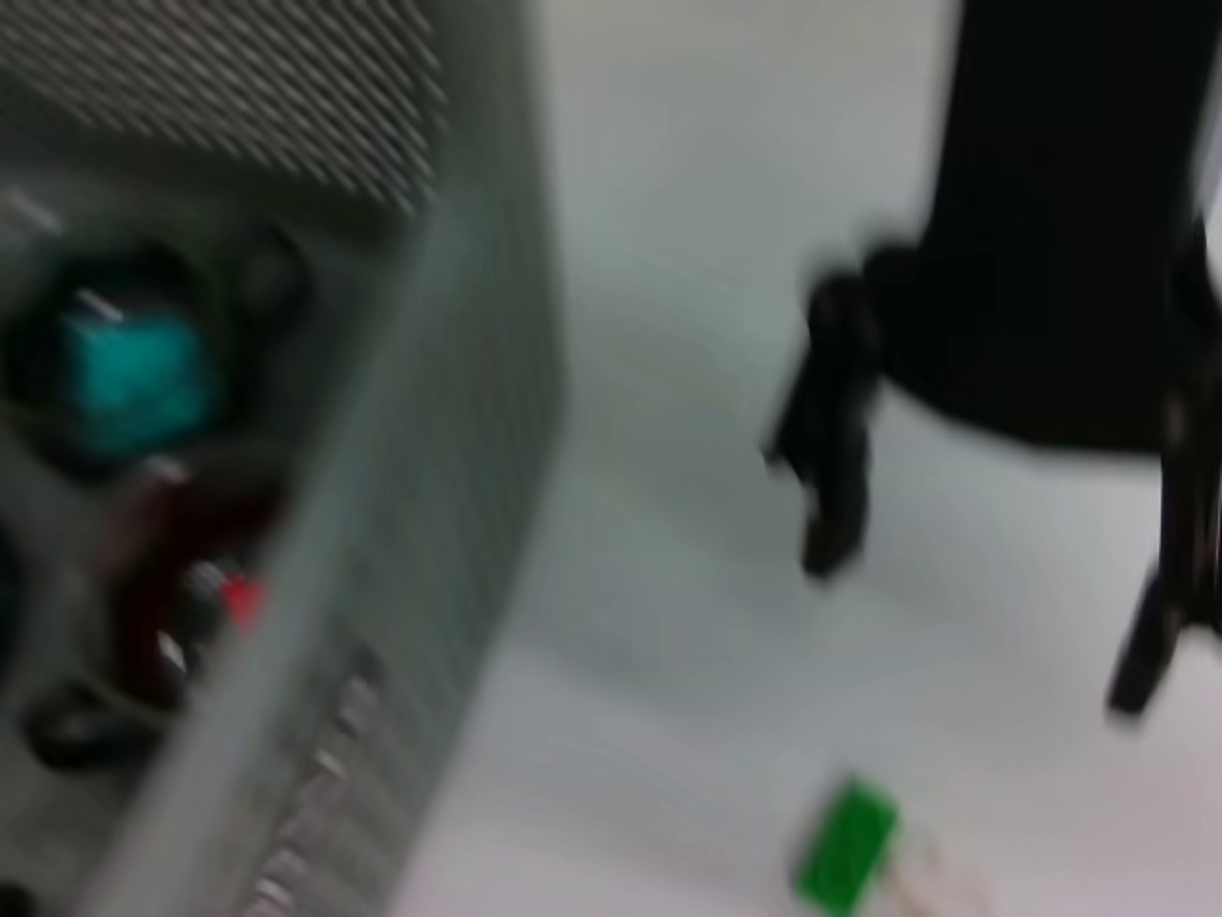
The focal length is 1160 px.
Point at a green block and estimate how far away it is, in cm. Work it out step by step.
Position in the image: (844, 845)
Opposite edges: (815, 831), (879, 865)
Apparent span = √((879 − 815)² + (865 − 831)²) = 72 px
Real span ≈ 1.8 cm
Distance = focal length × real span / apparent span = 1160 × 1.8 / 72 = 29.0 cm
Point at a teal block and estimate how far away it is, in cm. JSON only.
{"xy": [130, 373], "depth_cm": 35.5}
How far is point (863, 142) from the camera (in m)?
0.415
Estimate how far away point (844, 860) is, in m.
0.305
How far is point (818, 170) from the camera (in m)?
0.410
